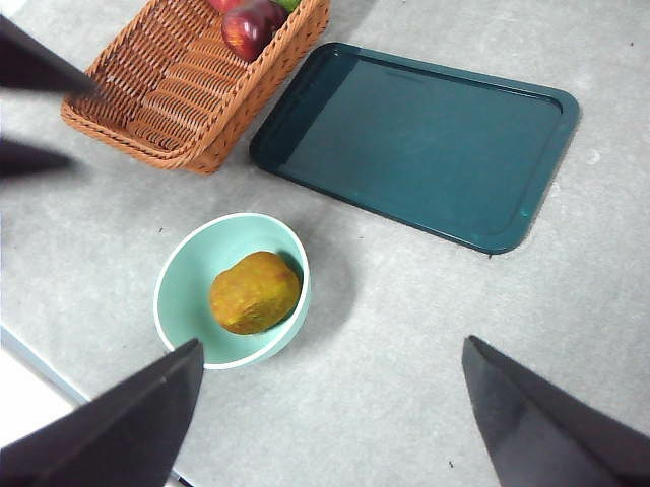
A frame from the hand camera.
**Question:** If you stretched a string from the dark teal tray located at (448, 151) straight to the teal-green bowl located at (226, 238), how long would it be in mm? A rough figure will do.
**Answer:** about 204 mm

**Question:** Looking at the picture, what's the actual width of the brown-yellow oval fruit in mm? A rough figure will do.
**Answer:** about 66 mm

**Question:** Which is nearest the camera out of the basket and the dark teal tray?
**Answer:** the dark teal tray

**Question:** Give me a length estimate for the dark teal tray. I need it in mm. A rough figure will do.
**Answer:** about 268 mm

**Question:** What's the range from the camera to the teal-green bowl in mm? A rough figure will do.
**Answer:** about 377 mm

